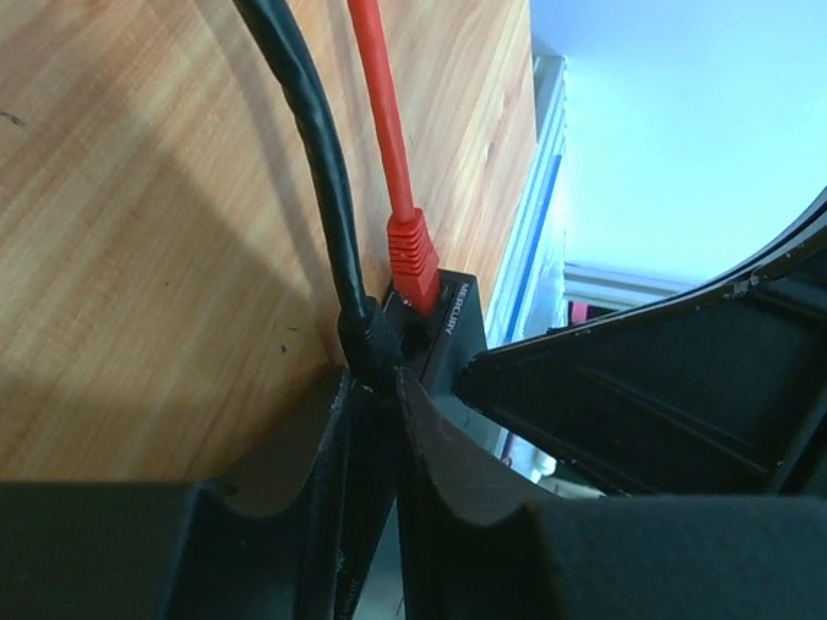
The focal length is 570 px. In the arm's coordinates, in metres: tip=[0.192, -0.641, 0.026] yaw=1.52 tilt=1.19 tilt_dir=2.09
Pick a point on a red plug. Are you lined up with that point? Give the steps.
Red plug: at (411, 255)
Spot straight below the gripper: (369, 376)
Offset right in the picture ~ 0.013 m
Offset up in the picture ~ 0.031 m
Picture right, in the arm's axes = (cos(yaw), sin(yaw)) = (cos(1.52), sin(1.52)) = (0.051, 0.999)
Picture up, in the arm's axes = (-sin(yaw), cos(yaw)) = (-0.999, 0.051)
Move = offset right * picture right + offset up * picture up = 0.013 * (0.051, 0.999) + 0.031 * (-0.999, 0.051) = (-0.030, 0.015) m
Goal = tip + move = (0.192, -0.641) + (-0.030, 0.015) = (0.162, -0.626) m
Distance to move = sqrt((-0.030)**2 + 0.015**2) = 0.034 m
Lined up (within 0.02 m)? 0.034 >= 0.02, so no
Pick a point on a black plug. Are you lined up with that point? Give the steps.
Black plug: at (372, 343)
Spot straight below the gripper: (369, 376)
Offset right in the picture ~ -0.009 m
Offset up in the picture ~ 0.015 m
Picture right, in the arm's axes = (cos(yaw), sin(yaw)) = (cos(1.52), sin(1.52)) = (0.051, 0.999)
Picture up, in the arm's axes = (-sin(yaw), cos(yaw)) = (-0.999, 0.051)
Move = offset right * picture right + offset up * picture up = -0.009 * (0.051, 0.999) + 0.015 * (-0.999, 0.051) = (-0.015, -0.008) m
Goal = tip + move = (0.192, -0.641) + (-0.015, -0.008) = (0.177, -0.649) m
Distance to move = sqrt((-0.015)**2 + (-0.008)**2) = 0.017 m
Lined up (within 0.02 m)? 0.017 < 0.02, so yes
